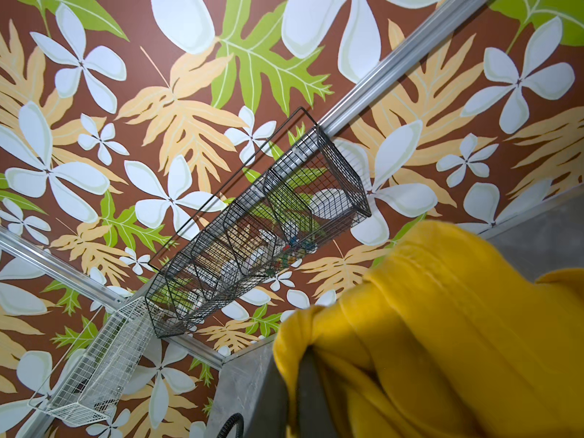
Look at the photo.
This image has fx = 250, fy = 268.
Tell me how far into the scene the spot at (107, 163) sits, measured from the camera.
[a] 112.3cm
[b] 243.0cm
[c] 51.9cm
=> [c]
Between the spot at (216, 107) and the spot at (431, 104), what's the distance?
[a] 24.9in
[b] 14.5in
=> [b]
